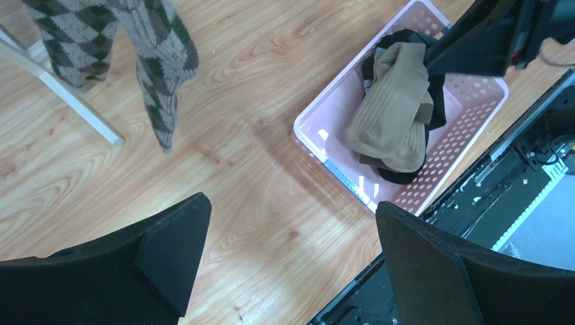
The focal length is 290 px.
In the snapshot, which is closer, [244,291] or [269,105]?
[244,291]

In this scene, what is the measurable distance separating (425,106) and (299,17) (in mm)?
248

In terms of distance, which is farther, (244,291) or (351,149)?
(351,149)

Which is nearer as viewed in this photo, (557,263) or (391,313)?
(391,313)

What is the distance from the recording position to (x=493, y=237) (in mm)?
502

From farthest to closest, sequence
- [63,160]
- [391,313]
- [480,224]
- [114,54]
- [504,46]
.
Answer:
1. [480,224]
2. [391,313]
3. [114,54]
4. [63,160]
5. [504,46]

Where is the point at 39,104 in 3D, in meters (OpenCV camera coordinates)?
(-0.334, -0.079, 0.396)

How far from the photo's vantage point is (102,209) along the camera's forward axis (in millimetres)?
397

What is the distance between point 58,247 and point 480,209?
65.2 centimetres

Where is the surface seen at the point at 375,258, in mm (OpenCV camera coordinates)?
(141, 153, 463)

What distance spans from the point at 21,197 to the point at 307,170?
384mm

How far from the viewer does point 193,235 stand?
12.6 cm

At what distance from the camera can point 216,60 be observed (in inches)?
17.66

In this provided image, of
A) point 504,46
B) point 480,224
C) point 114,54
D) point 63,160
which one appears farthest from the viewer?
point 480,224

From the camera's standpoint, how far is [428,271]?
89mm

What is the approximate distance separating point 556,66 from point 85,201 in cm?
86.8

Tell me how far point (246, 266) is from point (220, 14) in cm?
38.6

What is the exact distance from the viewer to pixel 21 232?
377 mm

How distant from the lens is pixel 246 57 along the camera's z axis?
458 millimetres

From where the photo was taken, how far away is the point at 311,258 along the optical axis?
1.452 ft

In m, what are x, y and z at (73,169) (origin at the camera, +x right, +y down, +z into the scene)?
(-0.288, 0.009, 0.396)

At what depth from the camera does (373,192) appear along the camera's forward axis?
46.6 centimetres

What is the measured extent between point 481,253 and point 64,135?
0.48 m
